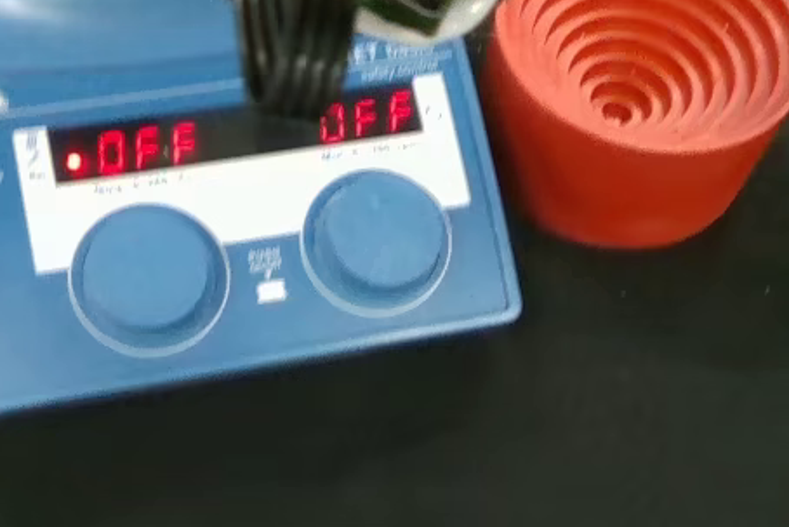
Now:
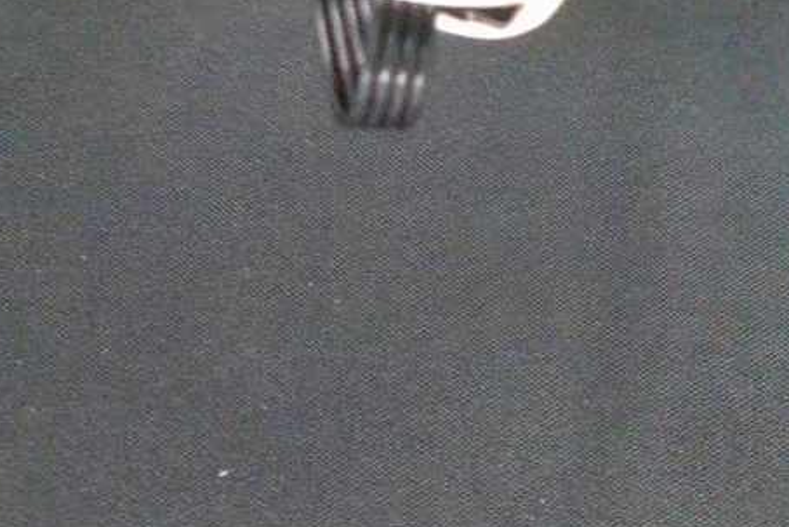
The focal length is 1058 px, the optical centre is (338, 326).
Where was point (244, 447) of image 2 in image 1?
out of view
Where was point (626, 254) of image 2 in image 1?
out of view
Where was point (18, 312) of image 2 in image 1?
out of view
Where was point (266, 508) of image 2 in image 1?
out of view
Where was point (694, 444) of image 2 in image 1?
out of view
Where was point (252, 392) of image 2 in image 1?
out of view
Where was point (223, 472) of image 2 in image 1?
out of view
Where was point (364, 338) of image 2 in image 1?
out of view
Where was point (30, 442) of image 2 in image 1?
out of view
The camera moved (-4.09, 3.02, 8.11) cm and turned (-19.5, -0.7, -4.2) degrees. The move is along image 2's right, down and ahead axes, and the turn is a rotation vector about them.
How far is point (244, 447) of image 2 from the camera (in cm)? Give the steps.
Same point in image 1: out of view, so can't triangulate
Depth by eye ≈ 19.6 cm
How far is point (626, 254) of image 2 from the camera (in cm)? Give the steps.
Same point in image 1: out of view, so can't triangulate
Depth by eye ≈ 20.8 cm
